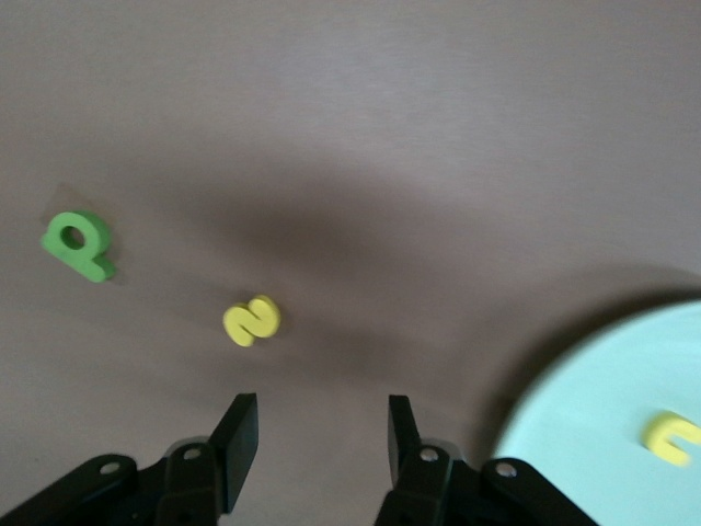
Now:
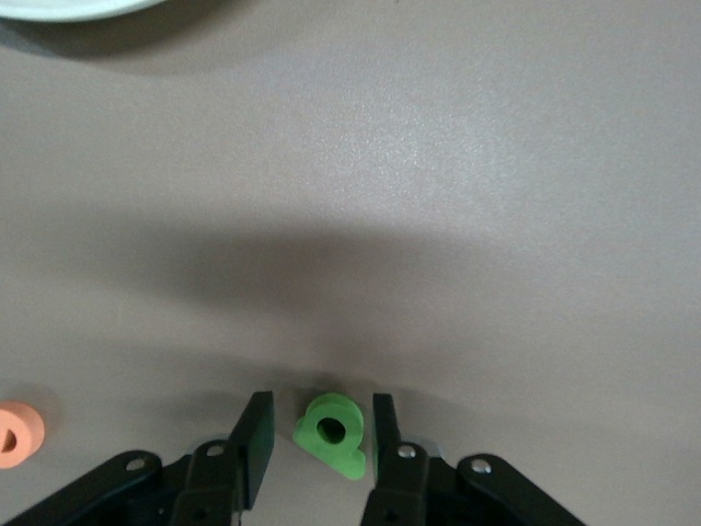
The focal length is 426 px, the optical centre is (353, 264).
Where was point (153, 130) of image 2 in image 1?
out of view
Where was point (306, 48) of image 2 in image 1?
out of view
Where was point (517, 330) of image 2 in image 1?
[262, 172]
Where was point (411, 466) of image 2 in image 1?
on the gripper
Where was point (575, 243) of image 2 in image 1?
[321, 103]
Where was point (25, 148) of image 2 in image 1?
out of view
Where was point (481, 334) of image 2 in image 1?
[231, 170]
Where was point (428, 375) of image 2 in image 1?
[183, 199]
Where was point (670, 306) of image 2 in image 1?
[396, 176]
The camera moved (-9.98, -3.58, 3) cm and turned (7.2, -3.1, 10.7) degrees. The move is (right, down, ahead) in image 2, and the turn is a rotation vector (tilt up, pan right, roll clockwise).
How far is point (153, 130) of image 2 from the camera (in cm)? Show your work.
In image 1: out of view, so can't triangulate
Depth ≈ 16.0 cm
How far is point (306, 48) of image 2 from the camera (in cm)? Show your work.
In image 1: out of view, so can't triangulate
Depth ≈ 15.5 cm
